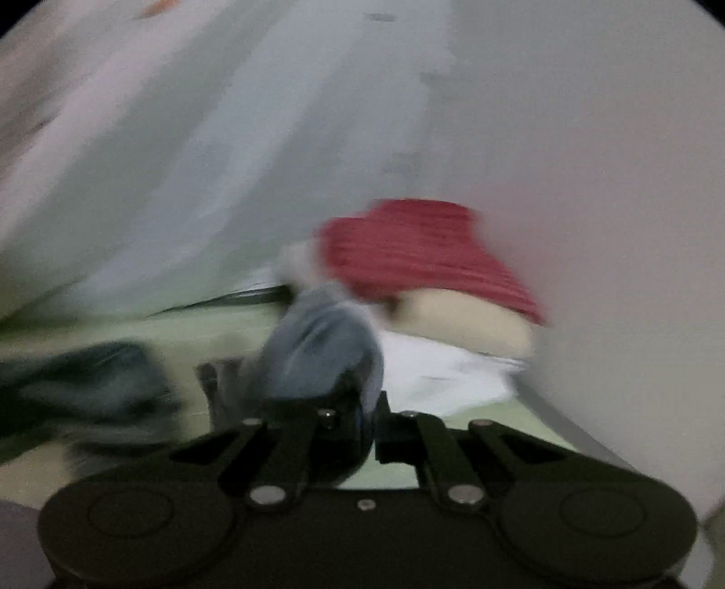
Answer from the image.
distance from camera to point <175, 383> (millimetres) = 309
distance from camera to point <609, 362> (millimetres) = 344
distance from camera to point <606, 338> (millimetres) = 346
distance from camera to point <146, 355> (millimetres) = 312
distance from camera to point <160, 216> (millimetres) = 352
distance from camera to point <221, 342> (millimetres) = 387
true distance point <160, 216> to point <175, 383> (millimetres) = 209
point <411, 544> depth (from camera) (millimetres) = 44
